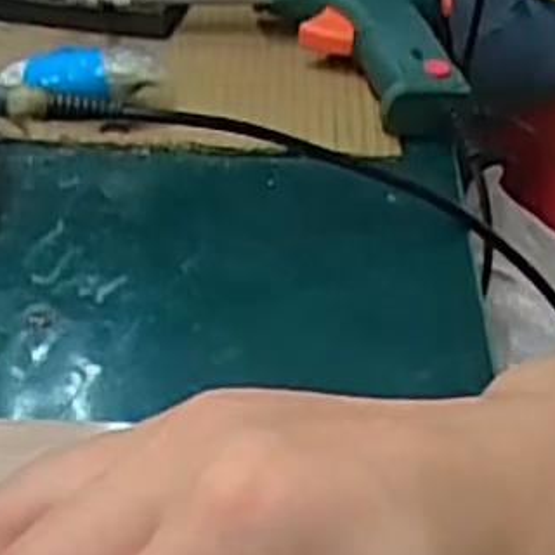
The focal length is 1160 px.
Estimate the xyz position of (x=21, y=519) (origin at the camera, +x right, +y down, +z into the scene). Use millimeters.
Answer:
(-51, 48, 226)

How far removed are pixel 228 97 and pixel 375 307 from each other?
0.186m

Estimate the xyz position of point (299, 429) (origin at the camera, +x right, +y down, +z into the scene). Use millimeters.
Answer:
(4, 28, 212)

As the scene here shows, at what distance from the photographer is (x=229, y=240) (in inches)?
18.18

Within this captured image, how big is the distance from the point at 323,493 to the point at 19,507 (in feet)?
0.226

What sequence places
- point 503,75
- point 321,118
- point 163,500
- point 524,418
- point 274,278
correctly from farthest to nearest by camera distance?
point 503,75
point 321,118
point 274,278
point 524,418
point 163,500

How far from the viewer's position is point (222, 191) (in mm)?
494

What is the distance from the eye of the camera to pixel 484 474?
8.47 inches

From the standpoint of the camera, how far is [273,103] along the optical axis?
1.914 ft

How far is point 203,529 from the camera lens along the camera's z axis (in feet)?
0.632

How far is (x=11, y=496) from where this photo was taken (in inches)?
9.18

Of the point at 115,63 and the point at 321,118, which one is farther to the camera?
the point at 321,118

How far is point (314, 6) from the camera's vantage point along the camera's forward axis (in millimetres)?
601

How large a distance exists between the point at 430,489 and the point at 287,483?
1.07 inches

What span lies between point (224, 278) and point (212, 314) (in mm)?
25

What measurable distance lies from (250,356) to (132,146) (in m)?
0.146

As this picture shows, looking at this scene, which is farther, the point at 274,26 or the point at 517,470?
the point at 274,26

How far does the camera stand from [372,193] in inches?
19.61

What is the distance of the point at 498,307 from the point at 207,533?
54.7 cm

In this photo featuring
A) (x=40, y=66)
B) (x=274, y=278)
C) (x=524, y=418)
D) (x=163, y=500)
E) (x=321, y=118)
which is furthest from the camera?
(x=321, y=118)

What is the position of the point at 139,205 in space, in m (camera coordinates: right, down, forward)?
(-0.056, -0.029, 0.474)

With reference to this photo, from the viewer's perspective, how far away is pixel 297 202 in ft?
1.633

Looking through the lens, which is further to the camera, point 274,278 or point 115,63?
point 115,63
